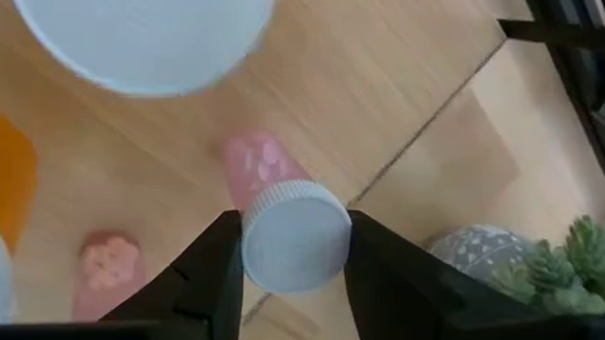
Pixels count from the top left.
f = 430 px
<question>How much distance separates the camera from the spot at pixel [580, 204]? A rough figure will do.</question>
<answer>0.33 m</answer>
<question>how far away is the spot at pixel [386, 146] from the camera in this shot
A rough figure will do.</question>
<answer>0.18 m</answer>
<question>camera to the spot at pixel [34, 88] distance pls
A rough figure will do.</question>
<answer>0.12 m</answer>
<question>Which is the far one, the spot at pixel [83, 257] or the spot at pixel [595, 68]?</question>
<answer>the spot at pixel [595, 68]</answer>
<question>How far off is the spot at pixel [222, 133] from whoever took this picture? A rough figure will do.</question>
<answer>0.15 m</answer>
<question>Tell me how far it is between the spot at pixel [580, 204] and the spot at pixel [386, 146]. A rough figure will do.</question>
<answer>0.23 m</answer>
